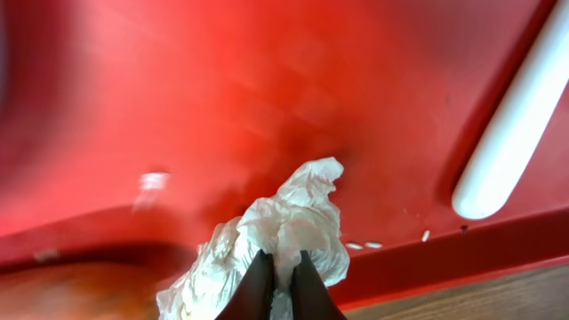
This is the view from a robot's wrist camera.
<question>From the jaws, how far left or right is the crumpled white tissue at (284, 221)?</question>
<answer>0.1 centimeters to the right</answer>
<question>To aim straight at the crumpled white tissue at (284, 221), how far up or down in the gripper's own frame should the gripper travel?</question>
<answer>1.4 centimeters up</answer>
